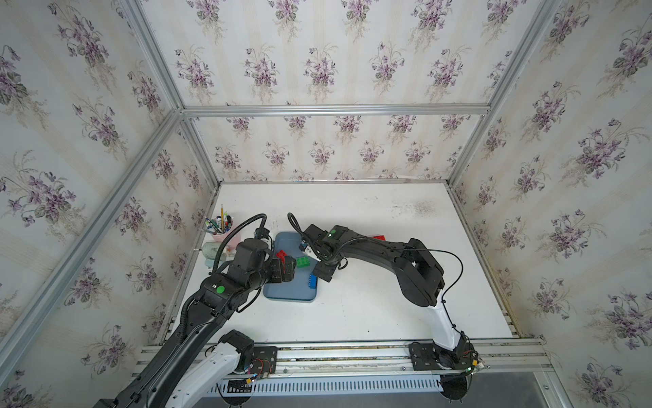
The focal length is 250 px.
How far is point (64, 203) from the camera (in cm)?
55.3
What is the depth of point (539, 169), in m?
0.798
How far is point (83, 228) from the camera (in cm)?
58.8
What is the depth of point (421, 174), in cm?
127.6
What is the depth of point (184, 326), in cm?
44.8
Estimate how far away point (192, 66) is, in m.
0.859
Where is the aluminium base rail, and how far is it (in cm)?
(363, 369), 74.0 cm
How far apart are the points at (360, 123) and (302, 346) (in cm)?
87.0
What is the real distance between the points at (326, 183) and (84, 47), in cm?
92.9
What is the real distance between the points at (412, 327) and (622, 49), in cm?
89.9
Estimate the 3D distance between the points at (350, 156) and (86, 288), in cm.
101.1
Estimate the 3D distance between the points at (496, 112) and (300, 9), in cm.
80.7
